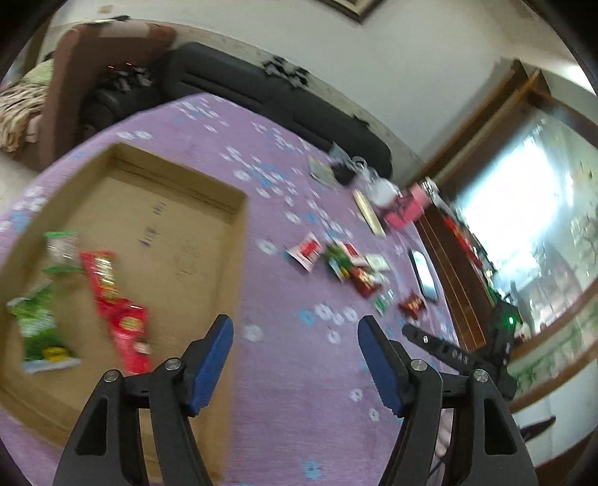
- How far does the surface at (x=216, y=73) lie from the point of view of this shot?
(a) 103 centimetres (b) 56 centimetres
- (a)
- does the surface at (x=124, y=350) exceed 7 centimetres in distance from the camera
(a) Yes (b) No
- (a)
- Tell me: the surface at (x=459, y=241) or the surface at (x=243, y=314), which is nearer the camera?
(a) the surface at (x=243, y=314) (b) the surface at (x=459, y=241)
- (a)
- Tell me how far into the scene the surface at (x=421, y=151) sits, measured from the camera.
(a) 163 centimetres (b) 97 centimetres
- (a)
